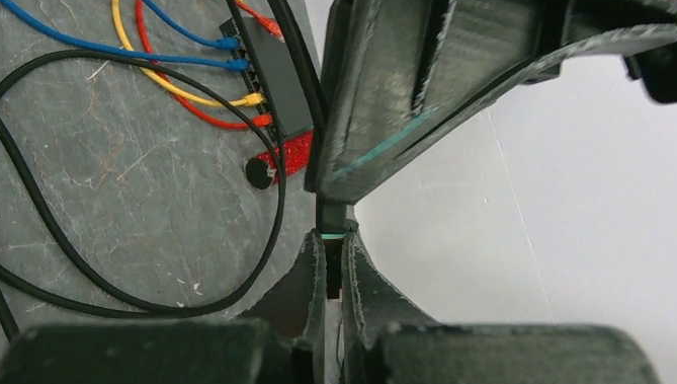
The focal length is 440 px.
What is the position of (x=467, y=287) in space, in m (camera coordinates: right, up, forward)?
(0.184, -0.136, 0.622)

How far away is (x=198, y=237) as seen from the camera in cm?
41.8

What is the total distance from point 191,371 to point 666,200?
626mm

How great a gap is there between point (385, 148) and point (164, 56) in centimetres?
37.8

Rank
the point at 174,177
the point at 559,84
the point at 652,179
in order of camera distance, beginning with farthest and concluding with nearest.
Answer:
the point at 559,84, the point at 652,179, the point at 174,177

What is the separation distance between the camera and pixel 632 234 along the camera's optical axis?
1.731 ft

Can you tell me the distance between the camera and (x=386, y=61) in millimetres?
128

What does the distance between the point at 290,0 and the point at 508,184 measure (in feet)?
1.51

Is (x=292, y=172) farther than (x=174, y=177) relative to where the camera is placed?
Yes

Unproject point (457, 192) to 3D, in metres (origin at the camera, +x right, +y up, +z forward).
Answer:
(0.174, 0.000, 0.636)

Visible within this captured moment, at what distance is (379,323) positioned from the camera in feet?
0.24

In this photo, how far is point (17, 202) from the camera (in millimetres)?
297

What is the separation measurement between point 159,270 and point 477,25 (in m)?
0.33

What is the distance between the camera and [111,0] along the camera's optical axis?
0.41 meters

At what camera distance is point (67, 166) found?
33.2 cm

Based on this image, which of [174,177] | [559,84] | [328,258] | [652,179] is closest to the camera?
[328,258]

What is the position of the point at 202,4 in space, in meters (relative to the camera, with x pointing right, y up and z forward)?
(-0.164, 0.227, 0.527)

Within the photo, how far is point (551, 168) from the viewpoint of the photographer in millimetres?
577

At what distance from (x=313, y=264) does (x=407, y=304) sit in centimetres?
3.1

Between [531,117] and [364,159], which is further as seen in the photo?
[531,117]

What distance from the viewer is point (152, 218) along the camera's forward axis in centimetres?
38.1

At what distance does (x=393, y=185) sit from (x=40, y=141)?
475mm

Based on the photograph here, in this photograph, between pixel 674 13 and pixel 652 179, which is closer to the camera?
pixel 674 13
